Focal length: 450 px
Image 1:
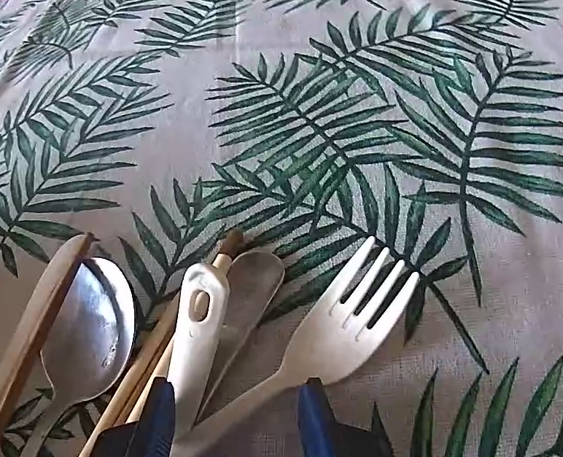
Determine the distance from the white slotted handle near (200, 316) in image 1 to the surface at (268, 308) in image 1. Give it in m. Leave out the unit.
0.025
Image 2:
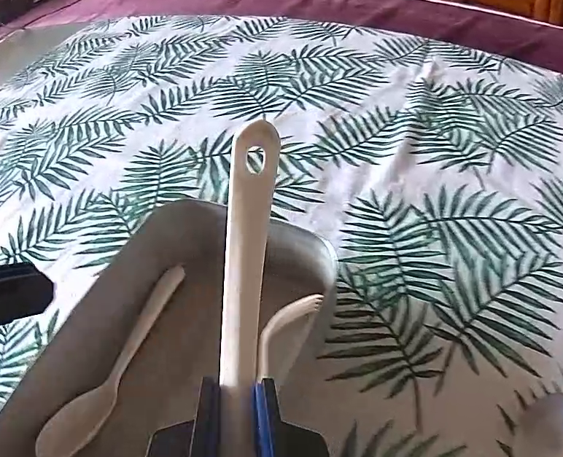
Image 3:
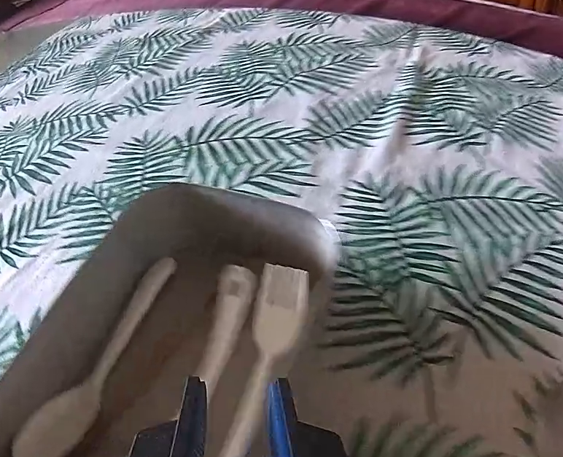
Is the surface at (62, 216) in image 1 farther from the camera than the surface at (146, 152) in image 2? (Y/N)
N.
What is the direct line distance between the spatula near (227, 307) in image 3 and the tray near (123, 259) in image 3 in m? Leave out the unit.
0.067
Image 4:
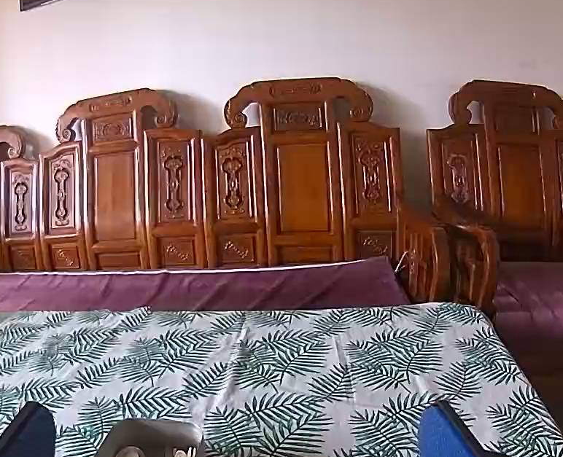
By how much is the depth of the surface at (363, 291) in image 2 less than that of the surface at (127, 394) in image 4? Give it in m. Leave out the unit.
0.370
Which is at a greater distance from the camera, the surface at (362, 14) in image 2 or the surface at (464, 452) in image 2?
surface at (362, 14) in image 2
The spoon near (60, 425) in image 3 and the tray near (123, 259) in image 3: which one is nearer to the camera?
spoon
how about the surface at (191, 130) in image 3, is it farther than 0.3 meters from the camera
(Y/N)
Y.
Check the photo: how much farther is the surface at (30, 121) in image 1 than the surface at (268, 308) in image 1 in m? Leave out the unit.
0.100
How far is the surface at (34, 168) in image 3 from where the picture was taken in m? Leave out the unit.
0.382
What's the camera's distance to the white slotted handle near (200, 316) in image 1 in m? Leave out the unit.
0.130
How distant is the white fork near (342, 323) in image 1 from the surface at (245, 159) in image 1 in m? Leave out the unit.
0.084
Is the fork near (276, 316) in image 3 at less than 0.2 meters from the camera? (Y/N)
N.
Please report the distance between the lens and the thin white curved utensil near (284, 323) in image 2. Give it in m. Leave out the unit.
0.258
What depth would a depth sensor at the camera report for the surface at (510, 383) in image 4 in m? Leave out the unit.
0.632
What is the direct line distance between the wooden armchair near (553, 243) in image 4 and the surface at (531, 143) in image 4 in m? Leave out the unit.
0.374
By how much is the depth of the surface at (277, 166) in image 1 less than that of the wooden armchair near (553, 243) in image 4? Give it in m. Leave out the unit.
1.279
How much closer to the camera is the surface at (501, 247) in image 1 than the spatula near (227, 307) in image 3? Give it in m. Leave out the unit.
0.103
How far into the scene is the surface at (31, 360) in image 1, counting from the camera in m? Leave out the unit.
0.144
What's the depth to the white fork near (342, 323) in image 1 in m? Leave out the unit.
0.137
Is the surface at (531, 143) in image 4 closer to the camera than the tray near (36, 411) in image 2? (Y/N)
N.
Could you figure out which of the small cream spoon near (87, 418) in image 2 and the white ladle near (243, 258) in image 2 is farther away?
small cream spoon
